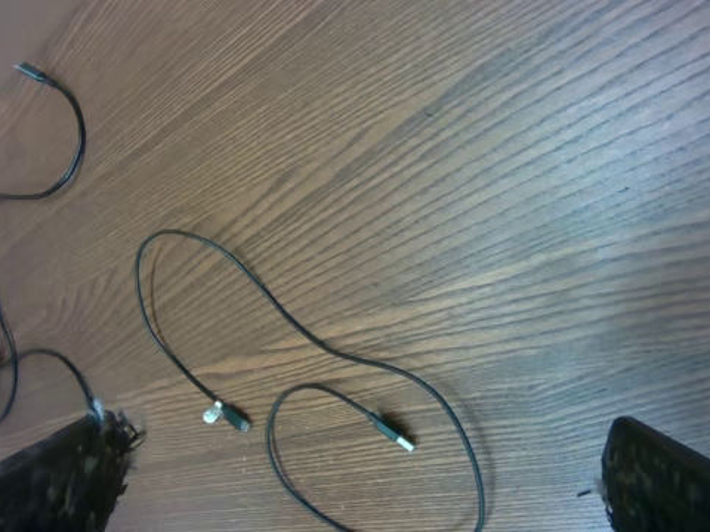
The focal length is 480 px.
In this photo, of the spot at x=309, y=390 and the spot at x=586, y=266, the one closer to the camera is the spot at x=586, y=266.
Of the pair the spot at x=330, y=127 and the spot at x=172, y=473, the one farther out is the spot at x=172, y=473.
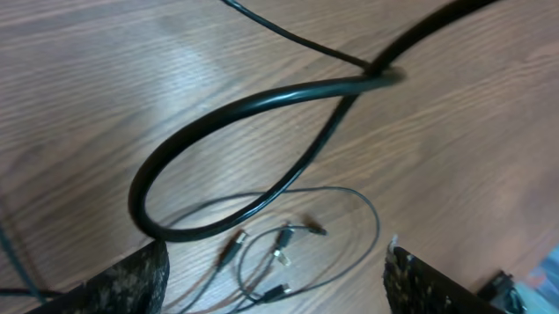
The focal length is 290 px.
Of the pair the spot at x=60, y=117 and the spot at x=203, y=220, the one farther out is the spot at x=203, y=220.
